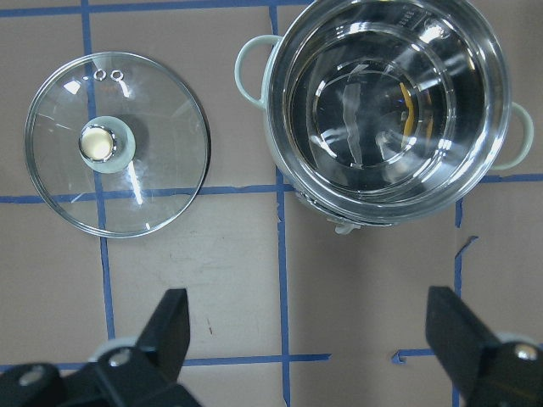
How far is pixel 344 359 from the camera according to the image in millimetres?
554

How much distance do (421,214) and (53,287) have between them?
48.2cm

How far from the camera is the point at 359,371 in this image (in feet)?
1.825

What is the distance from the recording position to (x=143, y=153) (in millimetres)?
520

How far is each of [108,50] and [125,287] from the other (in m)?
0.313

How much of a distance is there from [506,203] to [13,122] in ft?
2.164

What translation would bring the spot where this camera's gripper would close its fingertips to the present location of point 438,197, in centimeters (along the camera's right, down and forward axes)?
(14.7, -4.4, 23.3)

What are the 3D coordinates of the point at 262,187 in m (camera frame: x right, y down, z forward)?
(-0.021, -0.019, 0.527)

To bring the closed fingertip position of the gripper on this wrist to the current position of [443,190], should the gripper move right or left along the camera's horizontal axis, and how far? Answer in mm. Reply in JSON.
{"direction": "right", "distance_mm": 153}

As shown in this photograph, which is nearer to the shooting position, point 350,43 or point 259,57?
point 350,43

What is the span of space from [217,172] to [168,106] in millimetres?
106

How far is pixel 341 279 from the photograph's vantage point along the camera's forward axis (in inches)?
21.32

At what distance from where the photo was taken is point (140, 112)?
0.514 m

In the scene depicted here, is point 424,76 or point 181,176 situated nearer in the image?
point 424,76

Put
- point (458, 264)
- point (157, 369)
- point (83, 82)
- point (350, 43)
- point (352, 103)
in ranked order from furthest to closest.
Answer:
point (458, 264) > point (83, 82) > point (352, 103) > point (350, 43) > point (157, 369)

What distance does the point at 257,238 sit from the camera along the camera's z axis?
0.535 meters

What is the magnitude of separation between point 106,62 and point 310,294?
0.405 metres

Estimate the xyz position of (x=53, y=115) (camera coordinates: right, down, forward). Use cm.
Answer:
(-29.1, -11.2, 51.2)

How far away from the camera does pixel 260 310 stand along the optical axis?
545mm

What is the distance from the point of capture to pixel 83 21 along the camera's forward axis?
501mm

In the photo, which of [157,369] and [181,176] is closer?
[157,369]

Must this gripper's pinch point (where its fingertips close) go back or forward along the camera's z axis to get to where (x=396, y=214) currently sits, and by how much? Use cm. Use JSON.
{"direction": "forward", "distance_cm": 23.0}

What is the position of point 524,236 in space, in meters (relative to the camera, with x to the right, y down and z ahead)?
(0.335, 0.048, 0.538)

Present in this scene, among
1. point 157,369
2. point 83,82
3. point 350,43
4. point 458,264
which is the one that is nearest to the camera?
point 157,369

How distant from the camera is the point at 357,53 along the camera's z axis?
456 millimetres

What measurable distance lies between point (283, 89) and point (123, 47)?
25.0 centimetres

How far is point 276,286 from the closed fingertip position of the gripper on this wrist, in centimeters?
39.0
